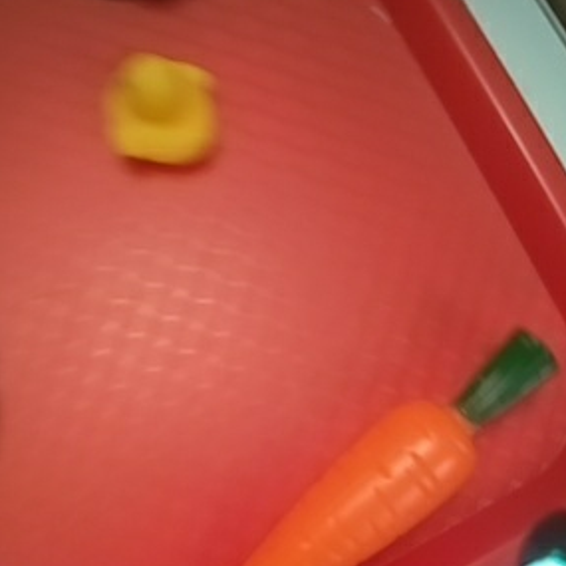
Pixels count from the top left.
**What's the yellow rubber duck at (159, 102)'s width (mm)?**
34mm.

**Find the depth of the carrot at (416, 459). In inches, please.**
7.2in.

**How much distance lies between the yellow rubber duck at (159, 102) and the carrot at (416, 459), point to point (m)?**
0.129m.

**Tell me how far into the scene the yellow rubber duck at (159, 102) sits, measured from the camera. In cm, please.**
19.4cm.

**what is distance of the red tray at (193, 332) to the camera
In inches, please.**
8.1in.

